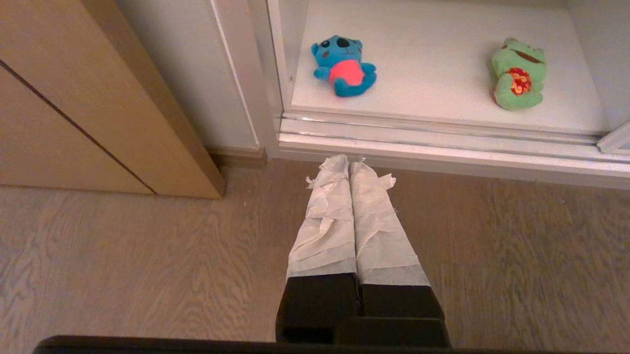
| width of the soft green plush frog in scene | 11 cm |
